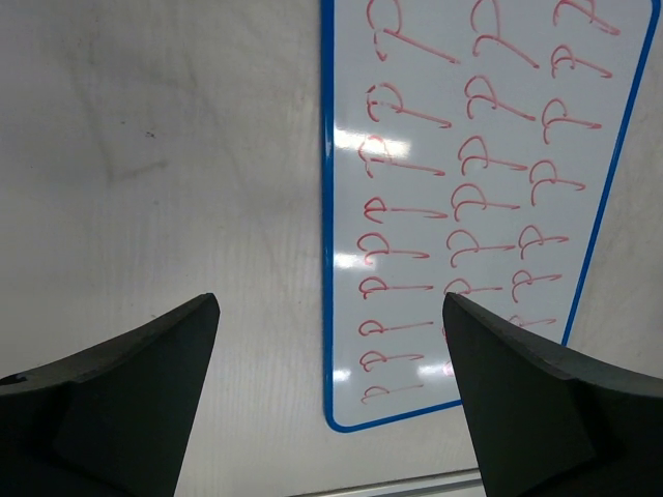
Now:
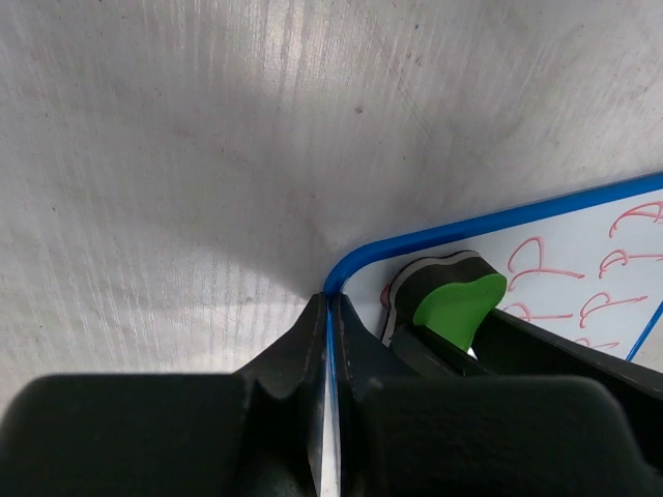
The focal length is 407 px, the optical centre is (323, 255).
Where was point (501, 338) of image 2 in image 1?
moved
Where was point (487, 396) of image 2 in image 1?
on the gripper
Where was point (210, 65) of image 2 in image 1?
out of view
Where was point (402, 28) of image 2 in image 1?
out of view
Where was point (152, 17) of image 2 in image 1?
out of view
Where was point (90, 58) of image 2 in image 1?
out of view
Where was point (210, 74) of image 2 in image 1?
out of view
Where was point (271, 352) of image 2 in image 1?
on the gripper
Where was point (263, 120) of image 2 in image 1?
out of view
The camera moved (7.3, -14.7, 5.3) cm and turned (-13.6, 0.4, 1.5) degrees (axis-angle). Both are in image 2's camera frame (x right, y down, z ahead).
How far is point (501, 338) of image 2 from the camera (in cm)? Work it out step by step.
In image 1: it moved, so can't triangulate
Depth ≈ 14.9 cm
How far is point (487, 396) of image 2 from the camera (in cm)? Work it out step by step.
In image 1: it moves with the camera, so can't triangulate
Depth ≈ 3.1 cm
